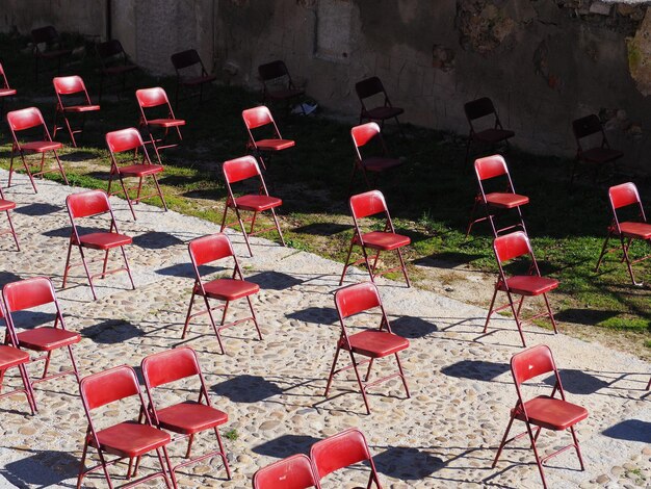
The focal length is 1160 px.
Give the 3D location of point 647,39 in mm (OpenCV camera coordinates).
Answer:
(3750, -2393, 13562)

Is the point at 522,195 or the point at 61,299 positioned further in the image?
the point at 522,195

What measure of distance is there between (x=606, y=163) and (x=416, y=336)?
16.7ft

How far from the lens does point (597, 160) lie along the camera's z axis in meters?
13.2

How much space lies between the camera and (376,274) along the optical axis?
443 inches

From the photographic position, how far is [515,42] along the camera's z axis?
14.7 m

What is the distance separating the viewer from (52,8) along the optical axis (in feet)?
67.8

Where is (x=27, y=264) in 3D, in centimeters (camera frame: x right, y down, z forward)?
(-291, 20, 1135)

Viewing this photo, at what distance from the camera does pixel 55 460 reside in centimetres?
775

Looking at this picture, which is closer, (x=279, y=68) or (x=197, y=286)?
(x=197, y=286)

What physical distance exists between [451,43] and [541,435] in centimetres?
809

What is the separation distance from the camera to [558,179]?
1400 cm

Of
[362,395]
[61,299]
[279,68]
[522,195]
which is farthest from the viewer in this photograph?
[279,68]

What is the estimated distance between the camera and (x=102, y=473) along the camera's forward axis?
24.9 feet

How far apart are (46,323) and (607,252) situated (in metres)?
5.62

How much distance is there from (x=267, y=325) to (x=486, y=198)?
3.15 m

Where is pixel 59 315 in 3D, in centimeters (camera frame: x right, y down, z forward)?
(-201, 54, 879)

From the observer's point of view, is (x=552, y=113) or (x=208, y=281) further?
(x=552, y=113)

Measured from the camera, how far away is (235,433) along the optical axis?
322 inches

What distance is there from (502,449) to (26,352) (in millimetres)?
3576

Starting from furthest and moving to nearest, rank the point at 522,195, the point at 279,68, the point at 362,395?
the point at 279,68 → the point at 522,195 → the point at 362,395

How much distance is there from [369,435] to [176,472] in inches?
56.0

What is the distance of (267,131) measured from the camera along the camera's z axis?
16.0 m
